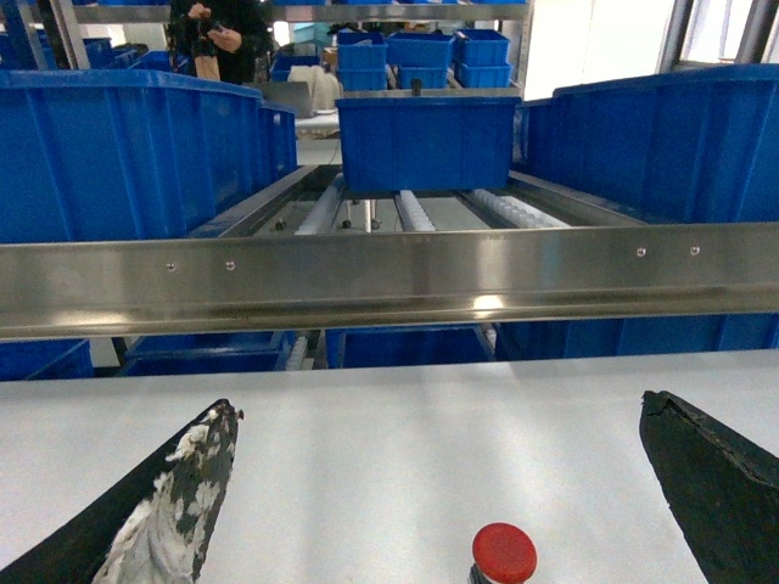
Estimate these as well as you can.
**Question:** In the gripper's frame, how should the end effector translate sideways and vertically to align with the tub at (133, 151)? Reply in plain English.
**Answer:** The in-plane displacement from the gripper axis to the tub at (133, 151) amounts to 24.6 cm to the left and 3.4 cm down.

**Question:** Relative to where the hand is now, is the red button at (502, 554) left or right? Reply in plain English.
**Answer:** Relative to the gripper, the red button at (502, 554) is on the right.

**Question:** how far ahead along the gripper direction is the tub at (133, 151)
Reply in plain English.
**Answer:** Moving straight along its axis, the tool tip reaches the level of the tub at (133, 151) after 37.5 cm.

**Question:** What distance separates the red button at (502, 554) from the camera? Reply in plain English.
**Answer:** By my estimate, the red button at (502, 554) is 28.8 cm from the camera.

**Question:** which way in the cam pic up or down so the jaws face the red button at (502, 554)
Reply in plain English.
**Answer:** In the camera picture, the vertical way to aim at the red button at (502, 554) is down.

